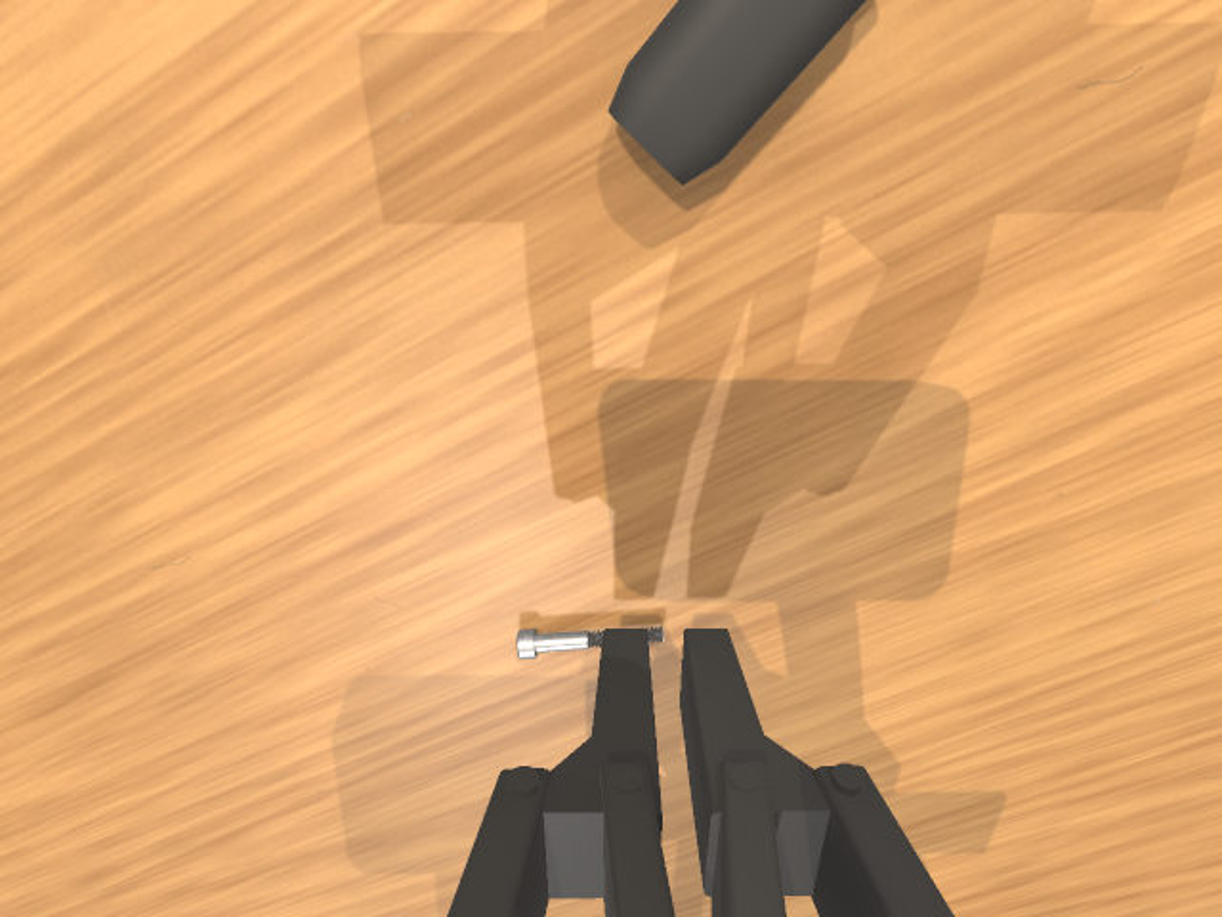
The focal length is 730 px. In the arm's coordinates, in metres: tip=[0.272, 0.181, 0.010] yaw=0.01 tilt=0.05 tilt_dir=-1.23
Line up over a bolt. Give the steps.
Bolt: at (566, 640)
Spot straight below the gripper: (657, 610)
Gap right in the image ~ -0.019 m
Gap up in the image ~ -0.004 m
Image right, in the arm's axes = (cos(yaw), sin(yaw)) = (cos(0.01), sin(0.01)) = (1.000, 0.010)
Image up, in the arm's axes = (-sin(yaw), cos(yaw)) = (-0.010, 1.000)
Move = gap right * image right + gap up * image up = -0.019 * (1.000, 0.010) + (-0.004) * (-0.010, 1.000) = (-0.019, -0.004) m
Goal = tip + move = (0.272, 0.181) + (-0.019, -0.004) = (0.253, 0.177) m
Length of the move = sqrt((-0.019)**2 + (-0.004)**2) = 0.019 m
Lined up before the move (within 0.02 m)? 0.019 < 0.02, so yes
